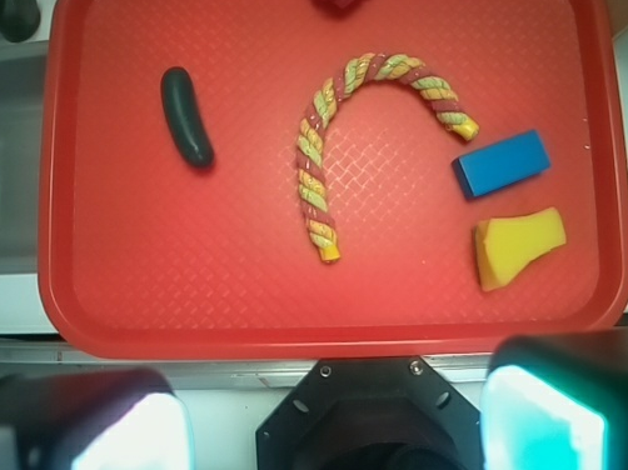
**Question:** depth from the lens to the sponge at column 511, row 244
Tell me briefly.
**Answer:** Close to 263 millimeters.

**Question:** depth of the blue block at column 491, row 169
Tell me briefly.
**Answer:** Close to 278 millimeters.

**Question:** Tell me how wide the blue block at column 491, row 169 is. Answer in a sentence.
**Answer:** My estimate is 29 millimeters.

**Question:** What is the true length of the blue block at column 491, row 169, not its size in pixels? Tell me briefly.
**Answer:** Maybe 63 millimeters.

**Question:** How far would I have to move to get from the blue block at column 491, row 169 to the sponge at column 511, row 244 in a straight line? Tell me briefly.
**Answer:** roughly 54 millimeters

